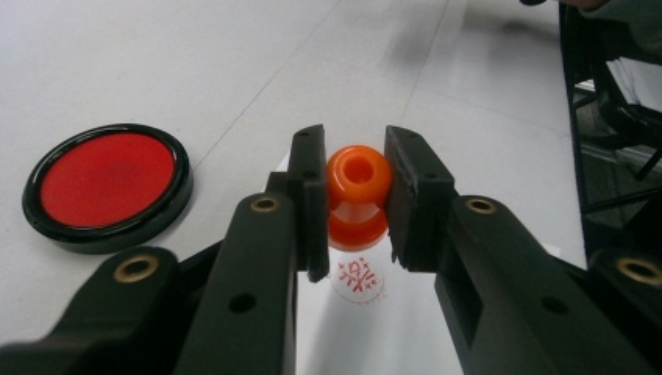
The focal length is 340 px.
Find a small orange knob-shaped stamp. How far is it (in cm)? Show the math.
Position in the image: (356, 167)
Opposite edges: (359, 146), (359, 249)
Size in pixels = 249 - 146 = 103 px
True size ≈ 3.1 cm
Distance from the camera = focal length × true size / size in pixels = 340 × 3.1 / 103 = 10.2 cm
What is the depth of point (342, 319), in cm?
13.7
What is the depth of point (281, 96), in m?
0.219
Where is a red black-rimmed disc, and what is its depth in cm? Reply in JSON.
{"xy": [106, 192], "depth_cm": 14.9}
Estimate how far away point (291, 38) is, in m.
0.263
